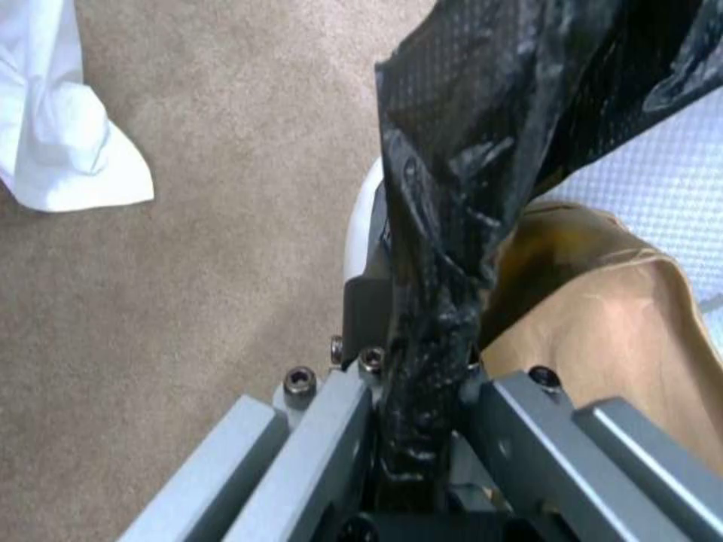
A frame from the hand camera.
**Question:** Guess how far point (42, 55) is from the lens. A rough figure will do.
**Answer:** 0.35 m

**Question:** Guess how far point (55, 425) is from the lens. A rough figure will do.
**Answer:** 0.34 m

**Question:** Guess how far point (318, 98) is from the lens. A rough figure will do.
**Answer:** 0.62 m

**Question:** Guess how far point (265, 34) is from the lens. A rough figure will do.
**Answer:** 0.60 m

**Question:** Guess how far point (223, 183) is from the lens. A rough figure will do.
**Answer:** 0.49 m

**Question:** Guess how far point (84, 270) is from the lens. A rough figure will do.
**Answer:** 0.39 m

